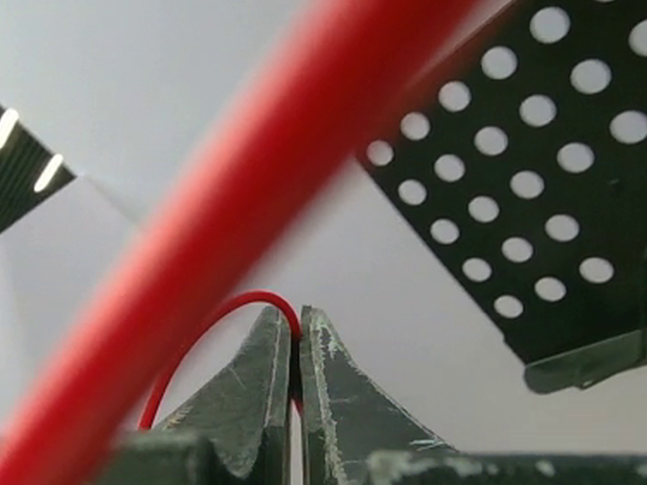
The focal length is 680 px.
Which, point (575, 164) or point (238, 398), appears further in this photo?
point (575, 164)

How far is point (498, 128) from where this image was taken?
1.613ft

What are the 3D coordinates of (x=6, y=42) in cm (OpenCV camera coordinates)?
(-46.4, -29.3, 96.8)

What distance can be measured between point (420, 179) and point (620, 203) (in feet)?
0.49

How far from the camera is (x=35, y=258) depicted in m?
0.98

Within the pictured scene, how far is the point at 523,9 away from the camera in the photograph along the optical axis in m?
0.43

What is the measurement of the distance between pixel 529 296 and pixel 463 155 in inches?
5.29

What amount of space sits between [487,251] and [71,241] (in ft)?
2.30

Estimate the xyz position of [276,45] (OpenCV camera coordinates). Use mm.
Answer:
(-54, -224, 768)

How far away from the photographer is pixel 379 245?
3.114 ft

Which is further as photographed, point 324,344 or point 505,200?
point 505,200

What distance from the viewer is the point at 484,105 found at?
486 millimetres

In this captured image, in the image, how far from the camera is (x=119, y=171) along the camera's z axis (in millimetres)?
1013

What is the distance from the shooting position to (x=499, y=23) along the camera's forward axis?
447 millimetres

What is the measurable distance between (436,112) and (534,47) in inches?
3.51

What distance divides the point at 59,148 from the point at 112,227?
0.15 metres

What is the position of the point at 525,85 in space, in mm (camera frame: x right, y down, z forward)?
(137, -107, 463)

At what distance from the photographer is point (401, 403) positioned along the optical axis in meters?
1.09

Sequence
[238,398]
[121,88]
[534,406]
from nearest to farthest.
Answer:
[238,398]
[121,88]
[534,406]

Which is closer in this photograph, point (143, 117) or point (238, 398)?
point (238, 398)

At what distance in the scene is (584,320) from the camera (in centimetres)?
54.7

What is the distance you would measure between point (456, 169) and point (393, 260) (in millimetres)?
432

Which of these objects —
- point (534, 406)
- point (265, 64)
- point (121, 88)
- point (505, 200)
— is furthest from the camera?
point (534, 406)
